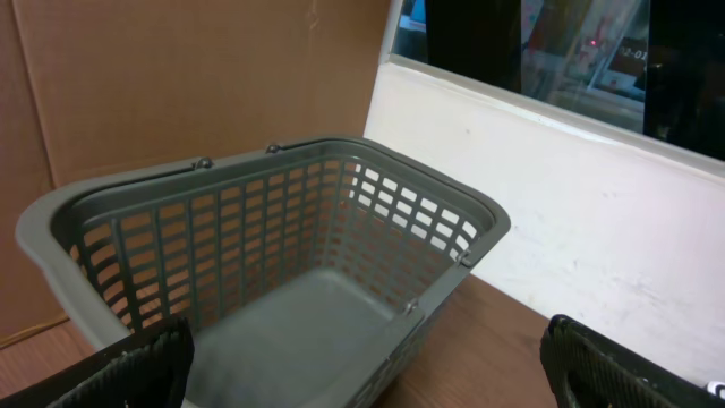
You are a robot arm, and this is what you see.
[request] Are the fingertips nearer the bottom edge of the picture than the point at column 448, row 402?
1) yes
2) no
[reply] 2) no
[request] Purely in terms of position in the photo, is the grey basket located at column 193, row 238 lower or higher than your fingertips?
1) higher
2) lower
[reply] 1) higher
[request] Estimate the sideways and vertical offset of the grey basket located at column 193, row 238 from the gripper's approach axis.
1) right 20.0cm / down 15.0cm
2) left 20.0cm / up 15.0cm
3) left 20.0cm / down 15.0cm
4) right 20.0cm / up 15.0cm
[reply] 3) left 20.0cm / down 15.0cm
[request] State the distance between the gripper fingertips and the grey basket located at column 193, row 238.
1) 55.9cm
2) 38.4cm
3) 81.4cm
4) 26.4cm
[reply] 2) 38.4cm
